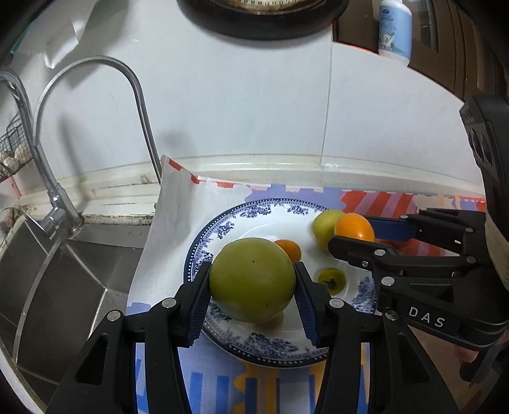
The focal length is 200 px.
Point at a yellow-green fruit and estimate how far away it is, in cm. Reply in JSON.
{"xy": [251, 278], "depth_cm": 8.8}
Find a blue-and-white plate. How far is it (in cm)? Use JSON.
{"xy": [273, 219], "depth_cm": 26.4}
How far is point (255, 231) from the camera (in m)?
0.25
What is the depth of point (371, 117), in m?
0.23
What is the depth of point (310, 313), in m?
0.08
